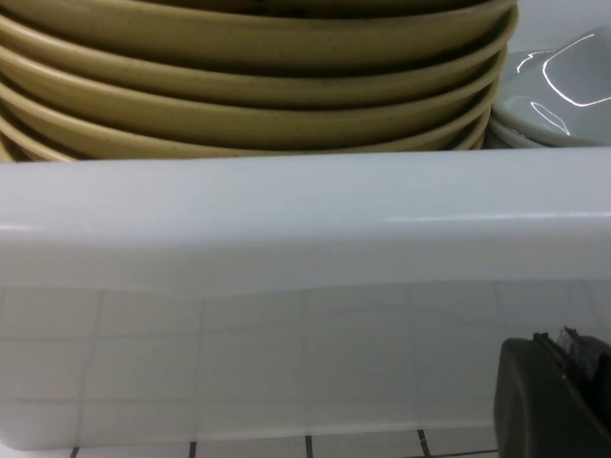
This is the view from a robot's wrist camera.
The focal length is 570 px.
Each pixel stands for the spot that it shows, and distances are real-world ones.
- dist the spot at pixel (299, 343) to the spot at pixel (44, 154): 3.7 inches
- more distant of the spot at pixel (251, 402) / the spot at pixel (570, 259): the spot at pixel (251, 402)
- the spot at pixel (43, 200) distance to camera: 5.1 inches
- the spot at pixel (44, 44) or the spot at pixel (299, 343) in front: the spot at pixel (44, 44)
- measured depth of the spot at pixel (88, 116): 6.4 inches
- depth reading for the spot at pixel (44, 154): 6.8 inches
